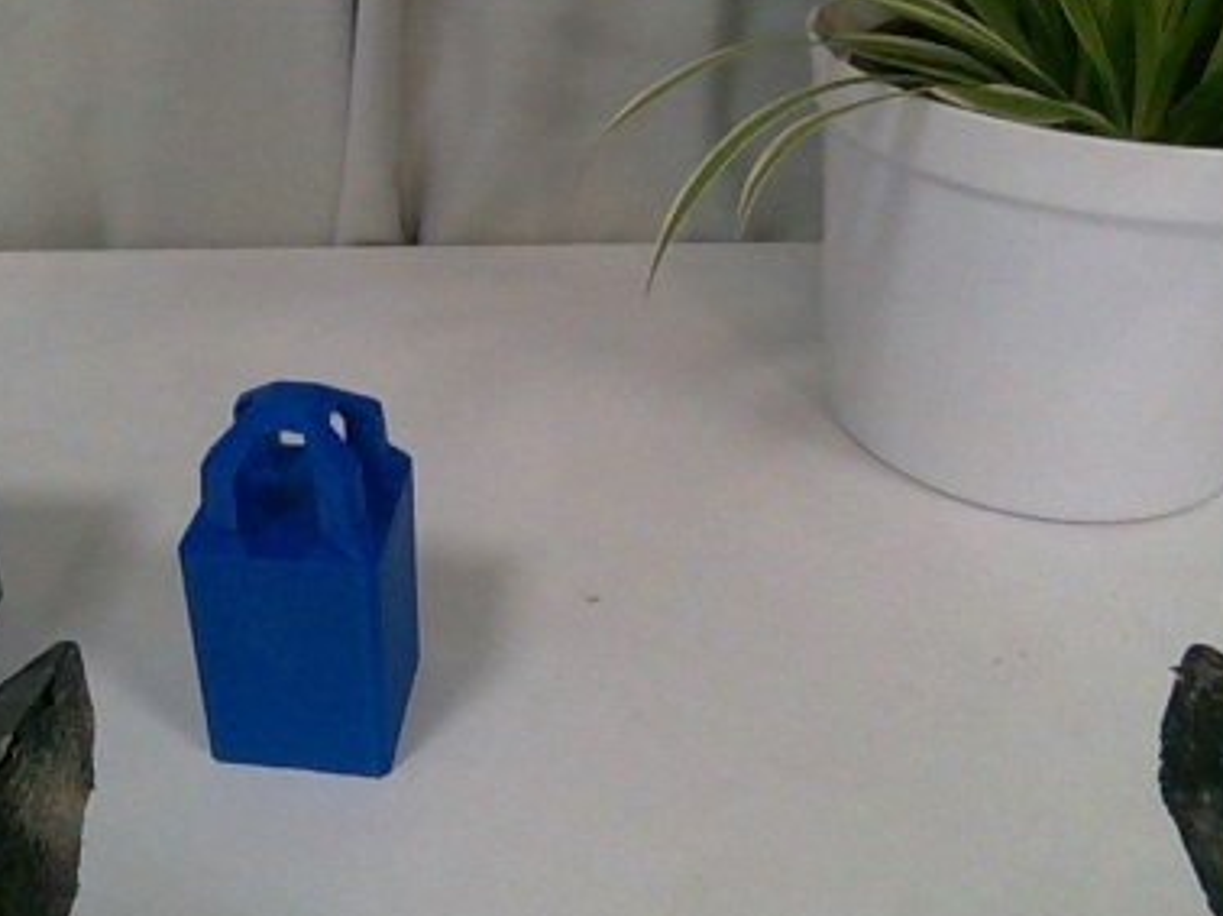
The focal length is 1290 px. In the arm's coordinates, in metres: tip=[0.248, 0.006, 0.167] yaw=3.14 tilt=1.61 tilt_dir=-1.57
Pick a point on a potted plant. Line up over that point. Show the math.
Potted plant: pixel (1079, 286)
Where the gripper would land: below the picture
Offset right in the picture ≈ 0.153 m
Offset up in the picture ≈ 0.252 m
Picture right, in the arm's axes = (cos(yaw), sin(yaw)) = (cos(3.14), sin(3.14)) = (-1.000, 0.002)
Picture up, in the arm's axes = (-sin(yaw), cos(yaw)) = (-0.002, -1.000)
Move = offset right · picture right + offset up · picture up = 0.153 · (-1.000, 0.002) + 0.252 · (-0.002, -1.000) = (-0.154, -0.252) m
New position = tip + move = (0.248, 0.006) + (-0.154, -0.252) = (0.094, -0.246) m
Length of the move = √((-0.154)² + (-0.252)²) = 0.295 m
Lined up already (within 0.02 m)? 0.295 ≥ 0.02, so no
